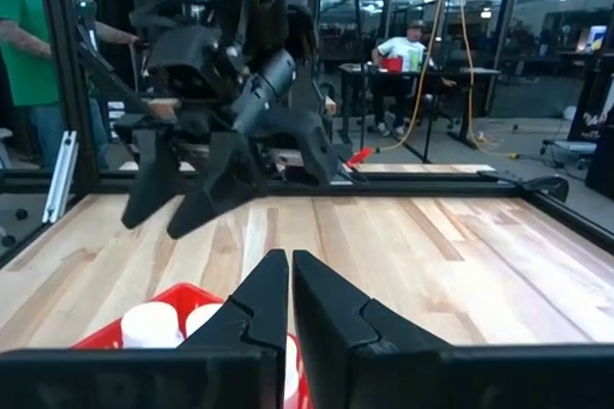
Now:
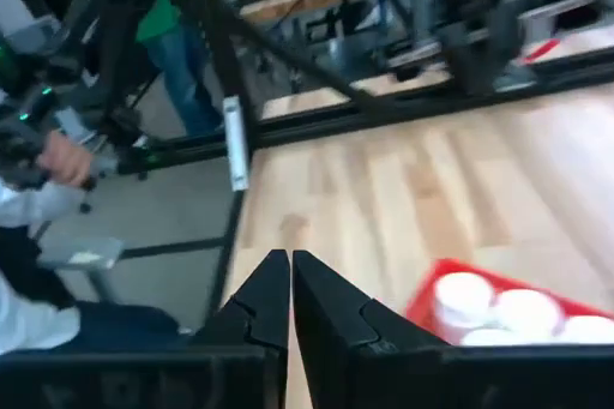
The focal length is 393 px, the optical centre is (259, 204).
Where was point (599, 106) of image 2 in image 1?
[399, 209]
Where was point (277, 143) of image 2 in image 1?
[110, 192]
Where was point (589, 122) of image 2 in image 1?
[386, 219]
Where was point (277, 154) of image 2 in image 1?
[107, 200]
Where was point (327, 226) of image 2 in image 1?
[113, 263]
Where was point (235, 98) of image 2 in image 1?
[73, 134]
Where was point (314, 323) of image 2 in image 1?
on the gripper
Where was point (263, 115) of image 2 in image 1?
[115, 170]
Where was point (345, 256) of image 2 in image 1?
[113, 290]
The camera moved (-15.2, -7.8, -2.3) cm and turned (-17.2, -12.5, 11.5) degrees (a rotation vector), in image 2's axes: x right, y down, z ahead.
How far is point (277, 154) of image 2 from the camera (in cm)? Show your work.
Same point in image 1: (107, 200)
Lens distortion: small
Corrected for the turn = (107, 200) rotated by (17.2, 12.5, -11.5) degrees = (186, 104)
Shift in x = 186 - 277 = -91 px
Pixels from centre = 186 - 259 = -73 px
Depth = (focal length * move right - pixels from centre * move ahead) / shift = (393 * (-15.2) - (-73) * (-2.3)) / (-91) = (-5973.6 - 167.9) / (-91) = -6141.5 / (-91) = 67.5 cm
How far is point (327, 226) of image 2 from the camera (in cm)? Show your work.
Same point in image 1: (113, 263)
Lens distortion: small
Corrected for the turn = (113, 263) rotated by (17.2, 12.5, -11.5) degrees = (207, 163)
Shift in x = 207 - 327 = -120 px
Pixels from centre = 207 - 259 = -52 px
Depth = (focal length * move right - pixels from centre * move ahead) / shift = (393 * (-15.2) - (-52) * (-2.3)) / (-120) = (-5973.6 - 119.6) / (-120) = -6093.2 / (-120) = 50.8 cm
